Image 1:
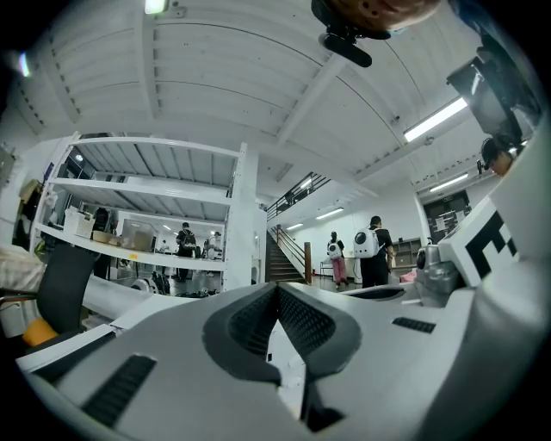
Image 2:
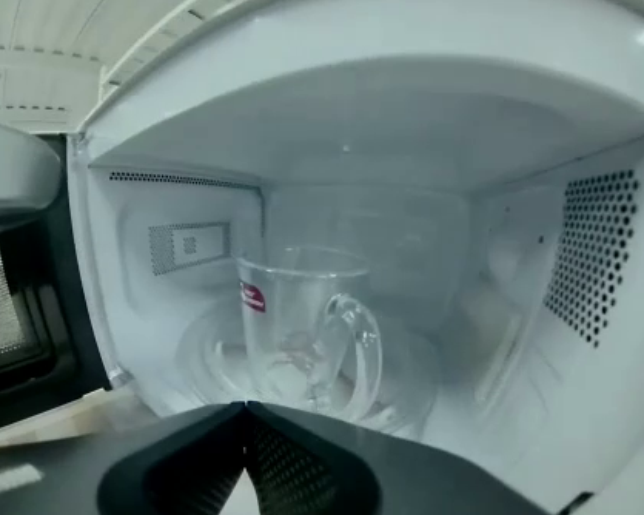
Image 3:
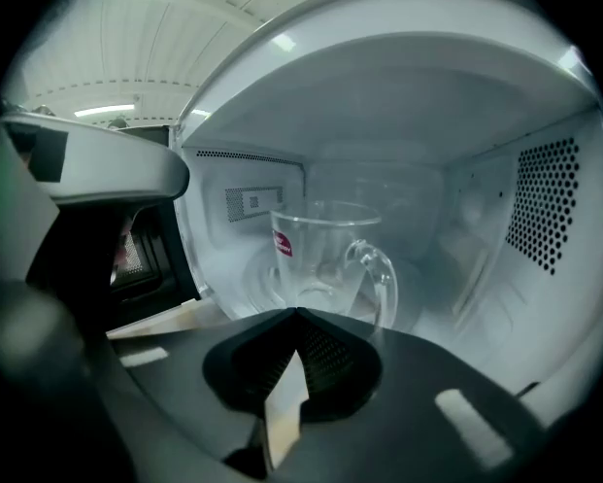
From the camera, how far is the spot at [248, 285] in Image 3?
18 cm

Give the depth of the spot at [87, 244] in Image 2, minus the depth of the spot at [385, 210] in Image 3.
-14 cm

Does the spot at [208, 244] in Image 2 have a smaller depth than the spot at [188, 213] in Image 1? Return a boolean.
True

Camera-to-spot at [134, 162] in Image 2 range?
14 cm

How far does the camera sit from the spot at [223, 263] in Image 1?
71 cm

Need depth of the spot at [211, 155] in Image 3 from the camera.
15 cm

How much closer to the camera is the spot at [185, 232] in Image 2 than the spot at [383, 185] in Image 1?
259 cm

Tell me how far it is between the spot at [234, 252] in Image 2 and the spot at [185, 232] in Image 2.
9 cm

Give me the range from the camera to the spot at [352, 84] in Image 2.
7 cm

